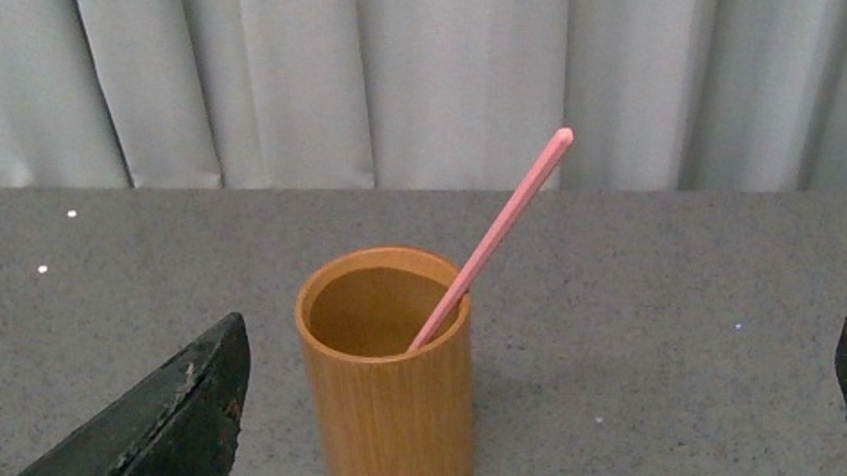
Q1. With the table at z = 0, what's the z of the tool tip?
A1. 27.9 centimeters

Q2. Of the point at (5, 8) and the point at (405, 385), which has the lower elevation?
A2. the point at (405, 385)

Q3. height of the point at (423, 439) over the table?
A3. 7.1 centimeters

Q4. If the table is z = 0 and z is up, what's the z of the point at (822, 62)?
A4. 12.0 centimeters

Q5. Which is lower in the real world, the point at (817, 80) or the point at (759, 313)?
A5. the point at (759, 313)

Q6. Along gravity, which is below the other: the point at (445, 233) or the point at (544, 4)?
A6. the point at (445, 233)

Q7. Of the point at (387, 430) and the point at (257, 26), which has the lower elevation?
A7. the point at (387, 430)

